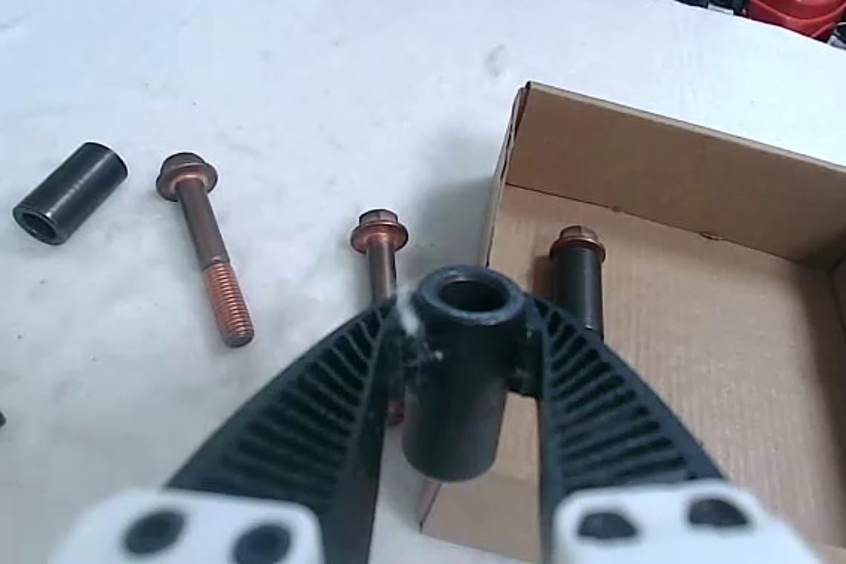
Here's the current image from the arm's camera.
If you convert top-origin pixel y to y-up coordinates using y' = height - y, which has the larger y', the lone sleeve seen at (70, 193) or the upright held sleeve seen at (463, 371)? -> the lone sleeve
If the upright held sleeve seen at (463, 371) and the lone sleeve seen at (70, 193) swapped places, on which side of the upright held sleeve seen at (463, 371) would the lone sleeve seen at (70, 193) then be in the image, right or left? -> right
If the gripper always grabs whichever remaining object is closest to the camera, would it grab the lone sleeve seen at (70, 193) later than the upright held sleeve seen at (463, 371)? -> yes
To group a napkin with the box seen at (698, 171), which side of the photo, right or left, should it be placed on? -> right
